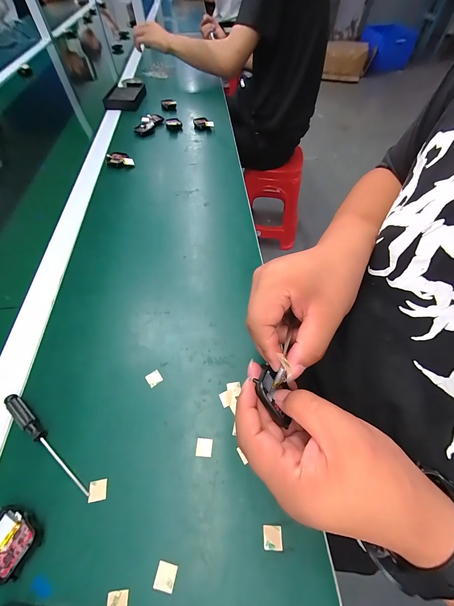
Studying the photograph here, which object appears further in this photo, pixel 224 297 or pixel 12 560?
pixel 224 297

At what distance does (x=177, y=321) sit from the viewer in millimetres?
320

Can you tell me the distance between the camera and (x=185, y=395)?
268 mm

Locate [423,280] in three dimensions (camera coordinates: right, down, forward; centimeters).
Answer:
(15.7, -1.8, 19.4)

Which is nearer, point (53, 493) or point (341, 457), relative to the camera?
point (341, 457)

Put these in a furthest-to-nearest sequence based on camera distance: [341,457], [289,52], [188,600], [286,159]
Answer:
1. [286,159]
2. [289,52]
3. [188,600]
4. [341,457]

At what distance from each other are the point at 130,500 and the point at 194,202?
443 millimetres

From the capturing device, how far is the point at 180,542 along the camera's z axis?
7.98 inches

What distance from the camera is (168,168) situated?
0.52 metres

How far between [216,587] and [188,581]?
0.02 metres

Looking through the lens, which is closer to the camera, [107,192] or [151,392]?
[151,392]

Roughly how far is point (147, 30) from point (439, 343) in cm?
116.7

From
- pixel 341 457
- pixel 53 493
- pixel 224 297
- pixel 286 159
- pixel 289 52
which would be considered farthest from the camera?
pixel 286 159

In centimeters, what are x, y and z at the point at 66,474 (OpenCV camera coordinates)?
(-15.0, 16.0, 22.8)

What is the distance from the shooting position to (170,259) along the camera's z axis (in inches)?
14.90

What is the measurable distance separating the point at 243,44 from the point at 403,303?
0.90 meters

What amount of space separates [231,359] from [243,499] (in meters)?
0.13

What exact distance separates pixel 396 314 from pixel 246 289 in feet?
0.58

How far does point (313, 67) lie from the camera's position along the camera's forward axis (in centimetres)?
83.9

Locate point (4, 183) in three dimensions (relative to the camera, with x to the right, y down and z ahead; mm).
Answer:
(-1101, -590, 1201)

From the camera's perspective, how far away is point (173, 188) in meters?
0.48

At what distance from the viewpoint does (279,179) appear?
1120 mm

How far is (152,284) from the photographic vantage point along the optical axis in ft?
1.16
